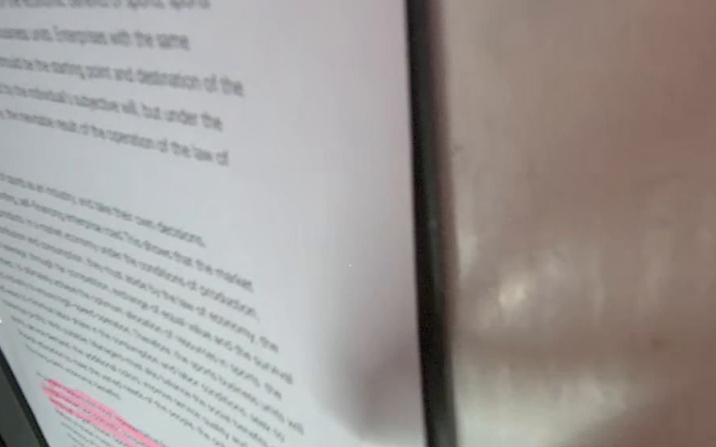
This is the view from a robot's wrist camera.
Guess how far pixel column 342, row 288 is from the lens. In m, please.
0.099 m
Estimate depth: pixel column 491, row 26. In m, please.
0.063 m
How far is pixel column 166, row 317 away from pixel column 342, row 288? In m, please.
0.062 m
Find the distance between pixel column 262, row 14 and the camera. In m, please.
0.080 m
Estimate the distance between the camera and pixel column 574, row 422. In m, please.
0.081 m
